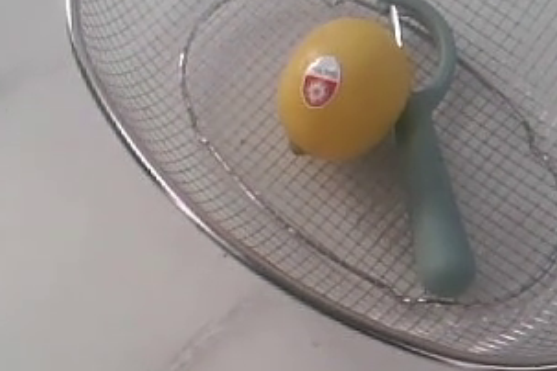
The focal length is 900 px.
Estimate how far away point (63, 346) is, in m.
0.420
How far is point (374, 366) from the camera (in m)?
0.414
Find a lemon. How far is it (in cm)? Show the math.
Location: (346, 81)
Edges: (311, 154), (377, 22)
Size in the image = √((377 - 311)² + (154 - 22)²) = 148 px
Real size ≈ 6.4 cm
Distance = focal length · real size / size in the image = 900 · 6.4 / 148 = 38.9 cm
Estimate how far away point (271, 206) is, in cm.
43.9
